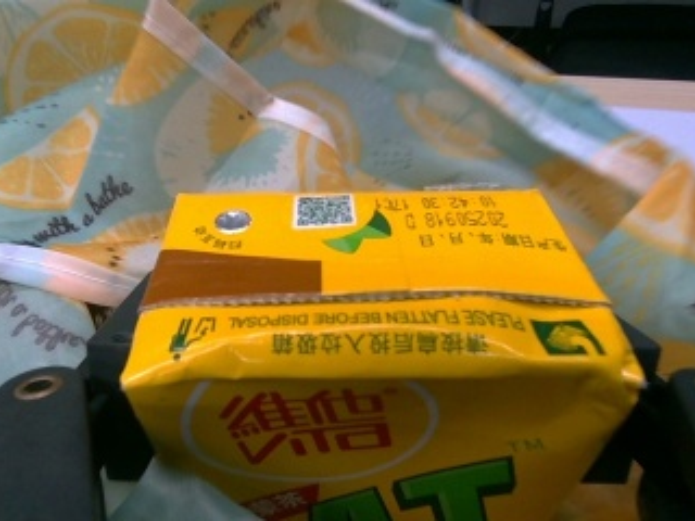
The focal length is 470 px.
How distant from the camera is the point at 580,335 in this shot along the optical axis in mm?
63

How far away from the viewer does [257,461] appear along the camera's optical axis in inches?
2.60

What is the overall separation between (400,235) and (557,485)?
0.044 m

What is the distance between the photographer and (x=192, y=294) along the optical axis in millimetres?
65

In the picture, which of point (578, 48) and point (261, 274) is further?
point (578, 48)

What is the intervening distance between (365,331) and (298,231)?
0.90 inches

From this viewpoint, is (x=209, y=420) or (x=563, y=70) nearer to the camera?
(x=209, y=420)

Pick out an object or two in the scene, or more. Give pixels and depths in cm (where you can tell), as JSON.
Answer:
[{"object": "yellow drink carton", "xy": [381, 335], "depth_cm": 6.1}, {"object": "crumpled lemon-print cloth bag", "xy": [11, 163]}]

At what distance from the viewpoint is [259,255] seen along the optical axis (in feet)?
0.233

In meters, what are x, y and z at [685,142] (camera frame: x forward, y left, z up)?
(0.303, -0.204, 0.072)

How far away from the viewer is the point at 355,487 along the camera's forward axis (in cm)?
7.0

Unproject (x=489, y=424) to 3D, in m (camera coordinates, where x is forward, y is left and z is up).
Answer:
(0.064, -0.019, -0.022)

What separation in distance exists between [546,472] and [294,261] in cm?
4.8

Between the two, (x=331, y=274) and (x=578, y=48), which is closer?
(x=331, y=274)

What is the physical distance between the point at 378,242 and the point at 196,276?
0.093 ft

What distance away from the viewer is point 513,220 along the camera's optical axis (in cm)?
8.0

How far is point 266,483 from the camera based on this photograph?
6.9 cm

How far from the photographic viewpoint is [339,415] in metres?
0.062
